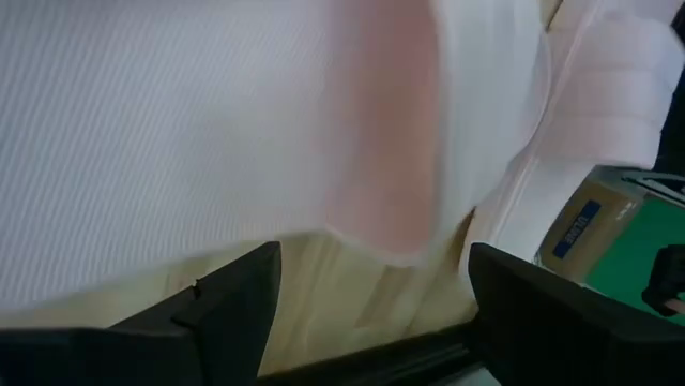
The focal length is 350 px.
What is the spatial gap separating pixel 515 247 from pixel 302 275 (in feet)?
0.565

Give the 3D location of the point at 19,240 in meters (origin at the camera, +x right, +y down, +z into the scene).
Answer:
(-0.076, 0.010, 0.080)

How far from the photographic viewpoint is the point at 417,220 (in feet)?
0.410

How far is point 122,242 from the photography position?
0.309 ft

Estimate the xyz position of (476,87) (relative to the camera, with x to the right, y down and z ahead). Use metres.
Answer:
(0.042, -0.035, 0.110)

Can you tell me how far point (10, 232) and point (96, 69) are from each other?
0.042m

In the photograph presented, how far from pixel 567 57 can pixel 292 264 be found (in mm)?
193

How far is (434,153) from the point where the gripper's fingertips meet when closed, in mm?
37

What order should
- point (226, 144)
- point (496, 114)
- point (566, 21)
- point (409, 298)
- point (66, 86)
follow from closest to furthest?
point (66, 86)
point (226, 144)
point (496, 114)
point (566, 21)
point (409, 298)

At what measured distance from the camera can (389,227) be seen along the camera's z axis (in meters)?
0.132

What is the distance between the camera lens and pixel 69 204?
0.084 meters

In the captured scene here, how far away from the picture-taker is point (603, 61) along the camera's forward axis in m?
0.187

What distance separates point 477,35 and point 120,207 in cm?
11.3

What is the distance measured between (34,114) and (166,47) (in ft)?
0.105

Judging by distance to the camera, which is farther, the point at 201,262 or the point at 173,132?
the point at 201,262

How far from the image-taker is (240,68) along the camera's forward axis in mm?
97

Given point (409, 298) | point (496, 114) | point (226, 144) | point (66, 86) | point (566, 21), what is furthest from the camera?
point (409, 298)

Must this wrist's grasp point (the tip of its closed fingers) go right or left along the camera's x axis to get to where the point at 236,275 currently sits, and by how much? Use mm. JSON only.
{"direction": "left", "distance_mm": 35}

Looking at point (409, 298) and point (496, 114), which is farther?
point (409, 298)

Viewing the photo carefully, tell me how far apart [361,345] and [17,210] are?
0.247m

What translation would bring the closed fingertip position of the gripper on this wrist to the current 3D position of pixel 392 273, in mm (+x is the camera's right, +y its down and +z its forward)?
(24, 37, 140)

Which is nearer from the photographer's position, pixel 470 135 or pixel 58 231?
pixel 58 231

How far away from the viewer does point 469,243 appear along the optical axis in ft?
0.883

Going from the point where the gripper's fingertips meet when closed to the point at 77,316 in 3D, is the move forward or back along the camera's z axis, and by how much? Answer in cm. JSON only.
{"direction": "forward", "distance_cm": 2.5}

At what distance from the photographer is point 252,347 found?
0.269 feet

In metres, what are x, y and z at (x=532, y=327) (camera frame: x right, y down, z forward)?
(0.041, 0.029, 0.076)

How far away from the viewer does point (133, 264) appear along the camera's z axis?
98 millimetres
